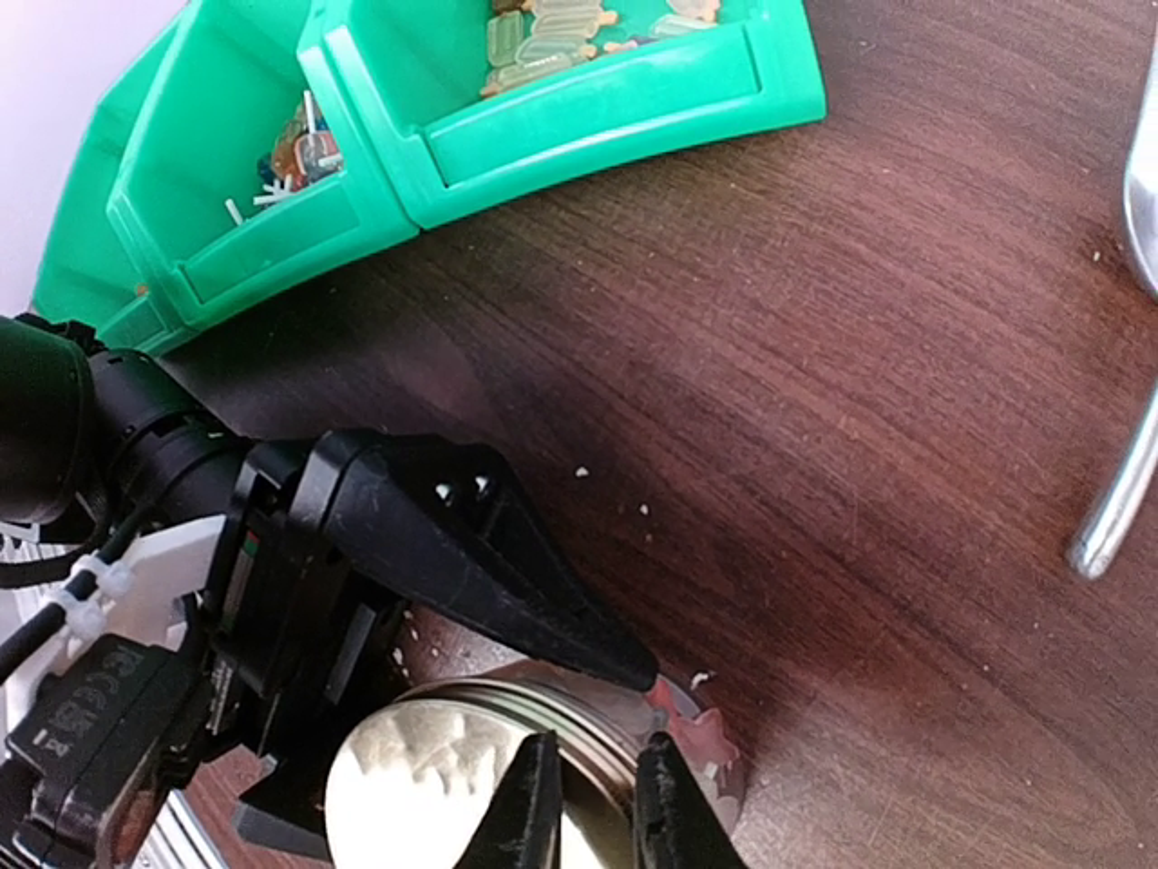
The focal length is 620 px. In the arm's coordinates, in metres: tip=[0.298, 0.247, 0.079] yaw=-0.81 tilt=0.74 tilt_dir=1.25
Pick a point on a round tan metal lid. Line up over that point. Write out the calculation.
Round tan metal lid: at (417, 773)
Where the gripper would land: (607, 753)
Offset right in the picture ~ -0.038 m
Offset up in the picture ~ -0.009 m
Picture right, in the arm's axes = (cos(yaw), sin(yaw)) = (cos(-0.81), sin(-0.81)) = (0.689, -0.724)
Picture up, in the arm's axes = (-sin(yaw), cos(yaw)) = (0.724, 0.689)
Move = offset right * picture right + offset up * picture up = -0.038 * (0.689, -0.724) + (-0.009) * (0.724, 0.689) = (-0.033, 0.021) m
New position = tip + move = (0.298, 0.247) + (-0.033, 0.021) = (0.265, 0.268) m
Length of the move = sqrt((-0.033)**2 + 0.021**2) = 0.039 m
Lined up before moving (within 0.02 m)? 0.039 >= 0.02, so no
